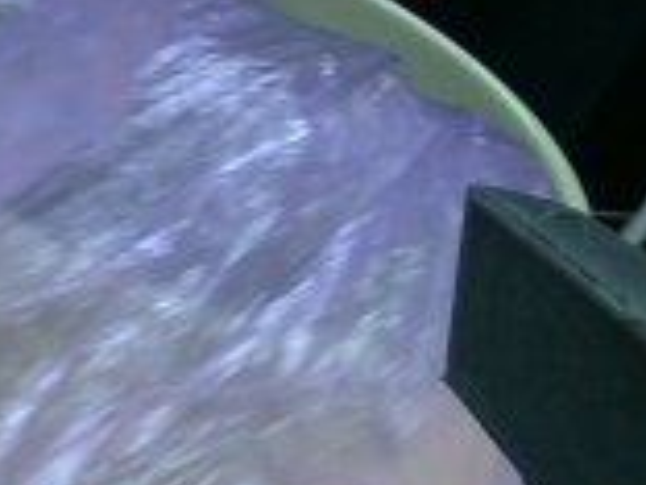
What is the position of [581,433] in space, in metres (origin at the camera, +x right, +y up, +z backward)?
(0.022, -0.016, -0.088)

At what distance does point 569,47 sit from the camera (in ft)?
5.880

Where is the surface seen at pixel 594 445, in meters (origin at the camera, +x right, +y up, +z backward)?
(0.022, -0.017, -0.086)

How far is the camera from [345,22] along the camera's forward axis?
13.29 inches

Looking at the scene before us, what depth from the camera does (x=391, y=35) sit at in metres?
0.333

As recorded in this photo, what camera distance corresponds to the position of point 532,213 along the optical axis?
0.333 ft

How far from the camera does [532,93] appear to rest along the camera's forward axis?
188.2 cm

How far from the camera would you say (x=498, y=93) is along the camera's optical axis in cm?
31.4

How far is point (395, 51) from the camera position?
0.332m

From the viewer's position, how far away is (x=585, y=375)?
0.087 metres

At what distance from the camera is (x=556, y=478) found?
92 mm
